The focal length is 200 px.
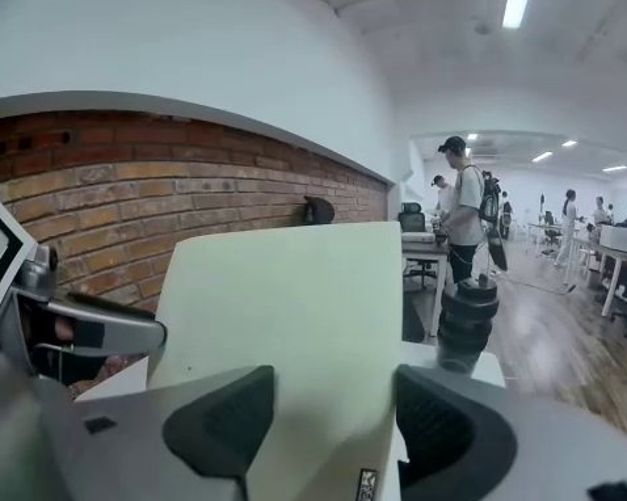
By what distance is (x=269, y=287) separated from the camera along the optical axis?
0.114 m

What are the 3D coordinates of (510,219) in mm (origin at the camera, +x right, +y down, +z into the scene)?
(4381, -824, 3251)

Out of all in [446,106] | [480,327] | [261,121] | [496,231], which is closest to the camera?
[480,327]

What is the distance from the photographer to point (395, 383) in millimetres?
78

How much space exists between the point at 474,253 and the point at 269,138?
1.733 meters

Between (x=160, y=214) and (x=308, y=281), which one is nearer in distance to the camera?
(x=308, y=281)

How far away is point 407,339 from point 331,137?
121.5 centimetres

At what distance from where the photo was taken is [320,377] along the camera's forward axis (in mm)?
87

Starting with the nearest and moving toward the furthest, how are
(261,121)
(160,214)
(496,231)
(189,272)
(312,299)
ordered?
(312,299) < (189,272) < (160,214) < (261,121) < (496,231)

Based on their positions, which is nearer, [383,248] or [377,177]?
[383,248]

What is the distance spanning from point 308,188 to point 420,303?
5.796ft

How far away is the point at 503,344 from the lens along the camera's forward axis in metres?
1.143

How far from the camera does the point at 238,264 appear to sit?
128 mm

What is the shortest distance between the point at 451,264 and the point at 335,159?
4.306ft

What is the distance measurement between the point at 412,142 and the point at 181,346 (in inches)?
133.55

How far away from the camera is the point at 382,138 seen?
2012mm

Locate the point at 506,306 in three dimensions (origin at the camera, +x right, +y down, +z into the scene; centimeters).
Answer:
(223.0, 59.6, 163.0)

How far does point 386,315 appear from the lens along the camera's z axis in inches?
3.63

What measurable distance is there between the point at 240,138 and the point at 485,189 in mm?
1691

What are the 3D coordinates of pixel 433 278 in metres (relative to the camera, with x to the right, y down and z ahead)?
(1.755, 0.389, 2.583)

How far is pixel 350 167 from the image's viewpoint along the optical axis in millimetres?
1648

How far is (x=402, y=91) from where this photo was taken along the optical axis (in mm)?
2297

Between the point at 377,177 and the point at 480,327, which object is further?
the point at 377,177
